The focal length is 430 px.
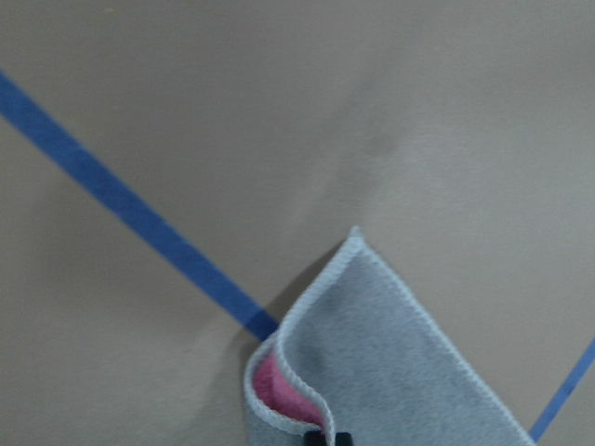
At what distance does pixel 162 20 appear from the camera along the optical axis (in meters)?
0.16

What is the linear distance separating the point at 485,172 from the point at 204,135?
138 millimetres

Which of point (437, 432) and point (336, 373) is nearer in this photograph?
point (336, 373)

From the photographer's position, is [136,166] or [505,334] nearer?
[136,166]

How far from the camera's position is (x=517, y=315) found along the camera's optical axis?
0.755ft

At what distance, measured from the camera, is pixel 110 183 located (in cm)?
15.9

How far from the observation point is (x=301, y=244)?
0.19 m

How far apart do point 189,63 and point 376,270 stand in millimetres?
118

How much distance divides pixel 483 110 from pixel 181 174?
147mm

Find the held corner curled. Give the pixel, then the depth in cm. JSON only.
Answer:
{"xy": [286, 396], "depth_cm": 16.3}

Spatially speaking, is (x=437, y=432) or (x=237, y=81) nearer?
(x=237, y=81)

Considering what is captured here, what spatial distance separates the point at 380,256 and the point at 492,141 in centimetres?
8.2

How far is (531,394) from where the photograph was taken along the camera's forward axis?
9.41 inches

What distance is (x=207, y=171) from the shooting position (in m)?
0.17

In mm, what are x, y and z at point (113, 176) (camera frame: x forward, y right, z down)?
(159, -68, -18)

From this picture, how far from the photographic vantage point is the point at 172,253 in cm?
16.9

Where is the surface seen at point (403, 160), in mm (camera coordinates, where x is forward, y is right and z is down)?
(199, 49, -30)

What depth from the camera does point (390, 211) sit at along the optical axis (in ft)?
0.65
